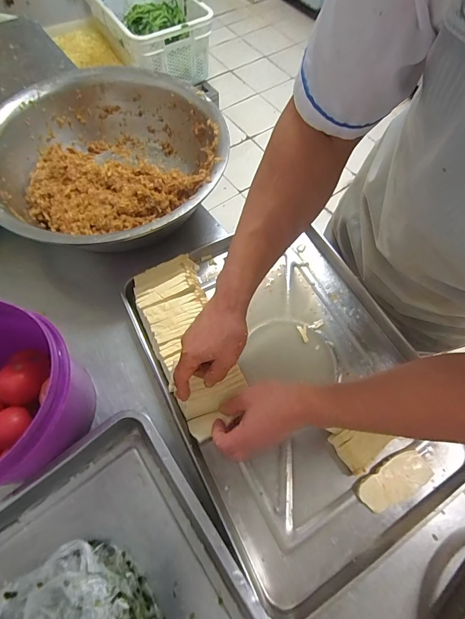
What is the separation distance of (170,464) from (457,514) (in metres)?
0.453

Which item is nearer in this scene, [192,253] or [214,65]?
[192,253]

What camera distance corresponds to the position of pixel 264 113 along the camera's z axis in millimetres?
1969

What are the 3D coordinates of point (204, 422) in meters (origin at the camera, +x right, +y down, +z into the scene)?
(-0.043, 0.180, 0.559)

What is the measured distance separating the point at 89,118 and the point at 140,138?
11.8cm

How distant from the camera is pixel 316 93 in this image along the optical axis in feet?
1.042

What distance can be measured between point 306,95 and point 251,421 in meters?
0.400

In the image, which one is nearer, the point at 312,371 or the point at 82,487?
the point at 82,487

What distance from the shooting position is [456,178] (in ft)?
0.894

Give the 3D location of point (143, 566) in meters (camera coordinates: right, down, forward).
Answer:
(-0.114, 0.331, 0.469)

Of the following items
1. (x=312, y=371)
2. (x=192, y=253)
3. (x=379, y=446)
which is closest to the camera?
(x=379, y=446)

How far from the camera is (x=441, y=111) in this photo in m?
0.263

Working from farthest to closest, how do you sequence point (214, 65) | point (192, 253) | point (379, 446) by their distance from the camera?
1. point (214, 65)
2. point (192, 253)
3. point (379, 446)

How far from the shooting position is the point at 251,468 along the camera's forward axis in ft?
1.790

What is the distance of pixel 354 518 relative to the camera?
1.684 ft

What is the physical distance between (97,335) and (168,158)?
464 millimetres

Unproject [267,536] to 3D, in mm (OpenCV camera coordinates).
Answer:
(51, 323, 505)

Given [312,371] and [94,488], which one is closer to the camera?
[94,488]

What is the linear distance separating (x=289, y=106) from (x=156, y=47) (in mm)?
1675

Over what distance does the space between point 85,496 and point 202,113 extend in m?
0.717

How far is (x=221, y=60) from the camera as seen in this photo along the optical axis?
7.224 ft

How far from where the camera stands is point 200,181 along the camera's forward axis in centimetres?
65.6

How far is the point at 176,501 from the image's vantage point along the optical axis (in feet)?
1.611
